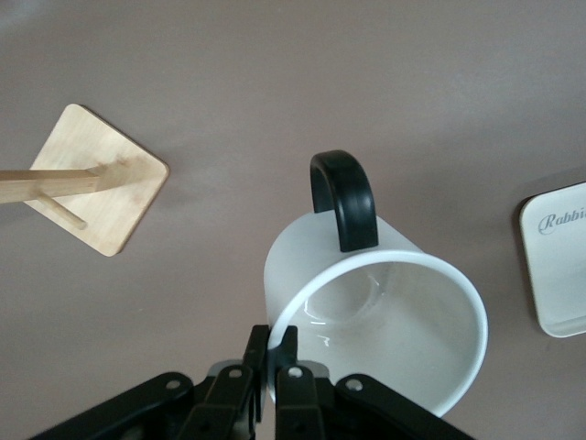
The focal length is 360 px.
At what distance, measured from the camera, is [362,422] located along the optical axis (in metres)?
0.105

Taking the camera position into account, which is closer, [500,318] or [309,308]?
[309,308]

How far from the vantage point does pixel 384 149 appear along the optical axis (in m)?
0.497

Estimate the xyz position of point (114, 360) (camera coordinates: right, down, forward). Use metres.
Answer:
(-0.281, 0.212, 0.547)

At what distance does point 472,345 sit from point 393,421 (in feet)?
0.272

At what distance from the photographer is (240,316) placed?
53.5cm

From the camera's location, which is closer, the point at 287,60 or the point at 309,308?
the point at 309,308

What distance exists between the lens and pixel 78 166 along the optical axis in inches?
19.32

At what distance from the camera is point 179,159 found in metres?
0.500

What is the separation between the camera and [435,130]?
492mm

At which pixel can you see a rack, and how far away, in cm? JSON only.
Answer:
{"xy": [92, 188], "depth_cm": 48.4}

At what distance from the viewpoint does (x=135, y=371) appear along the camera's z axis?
1.803 feet

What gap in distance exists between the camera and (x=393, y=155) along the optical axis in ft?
1.633

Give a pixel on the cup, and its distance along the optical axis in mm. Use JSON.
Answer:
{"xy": [394, 302], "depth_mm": 213}

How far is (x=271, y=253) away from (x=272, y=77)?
1.146 feet

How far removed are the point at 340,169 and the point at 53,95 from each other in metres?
0.519

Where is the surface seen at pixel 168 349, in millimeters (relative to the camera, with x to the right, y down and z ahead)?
(-197, 194, 544)

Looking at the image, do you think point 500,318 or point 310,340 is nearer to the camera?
point 310,340

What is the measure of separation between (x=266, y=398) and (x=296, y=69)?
0.485m

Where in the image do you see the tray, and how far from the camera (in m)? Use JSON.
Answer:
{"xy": [558, 266], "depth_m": 0.518}
